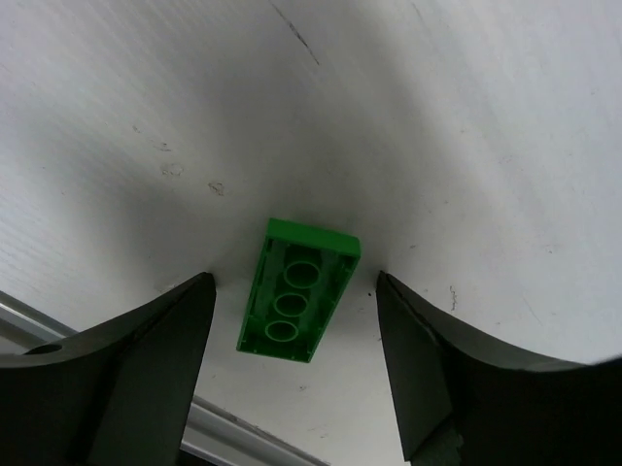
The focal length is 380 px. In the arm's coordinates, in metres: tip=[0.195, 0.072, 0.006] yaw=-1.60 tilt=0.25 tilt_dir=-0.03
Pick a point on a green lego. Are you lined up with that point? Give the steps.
Green lego: at (307, 262)
Where the gripper would land: (295, 280)
Error right in the image ≈ 0.004 m
Error up in the image ≈ 0.019 m
Image right, in the arm's axes = (cos(yaw), sin(yaw)) = (cos(-1.60), sin(-1.60)) = (-0.029, -1.000)
Image up, in the arm's axes = (-sin(yaw), cos(yaw)) = (1.000, -0.029)
Move = error right × image right + error up × image up = 0.004 × (-0.029, -1.000) + 0.019 × (1.000, -0.029) = (0.019, -0.005) m
Goal = tip + move = (0.195, 0.072) + (0.019, -0.005) = (0.214, 0.067) m
Distance to move = √(0.019² + (-0.005)²) = 0.01965 m
Lined up (within 0.02 m)? 0.01965 < 0.02, so yes
